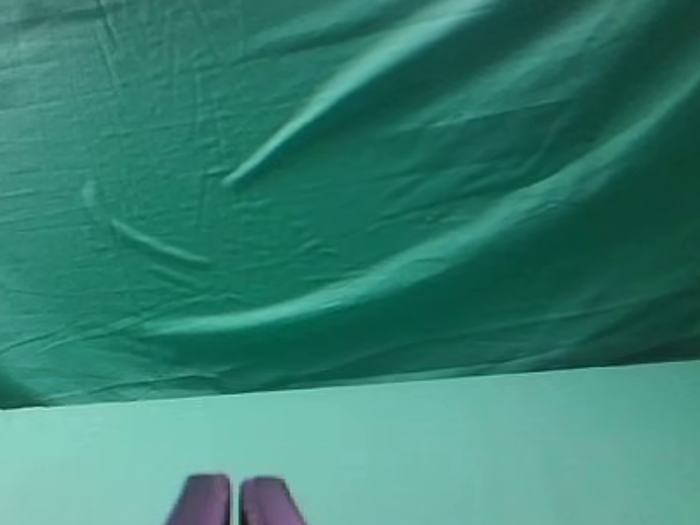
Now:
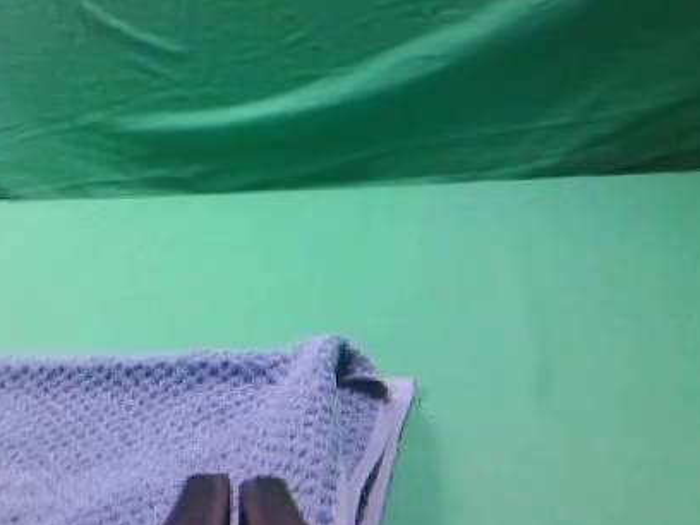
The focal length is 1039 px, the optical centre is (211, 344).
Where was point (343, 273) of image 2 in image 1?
[371, 492]
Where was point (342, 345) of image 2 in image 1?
out of view
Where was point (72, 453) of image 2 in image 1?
out of view
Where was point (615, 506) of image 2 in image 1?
out of view
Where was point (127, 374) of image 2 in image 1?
out of view
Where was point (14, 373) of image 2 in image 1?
out of view
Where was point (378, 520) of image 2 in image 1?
out of view
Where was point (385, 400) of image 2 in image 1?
out of view
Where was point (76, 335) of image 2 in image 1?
out of view
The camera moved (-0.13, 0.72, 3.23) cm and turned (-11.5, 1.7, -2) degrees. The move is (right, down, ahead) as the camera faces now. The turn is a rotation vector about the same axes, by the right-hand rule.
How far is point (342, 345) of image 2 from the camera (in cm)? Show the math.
Match in image 1: out of view, so can't triangulate
Depth ≈ 48.8 cm
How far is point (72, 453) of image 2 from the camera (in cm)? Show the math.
Match in image 1: out of view, so can't triangulate
Depth ≈ 45.8 cm
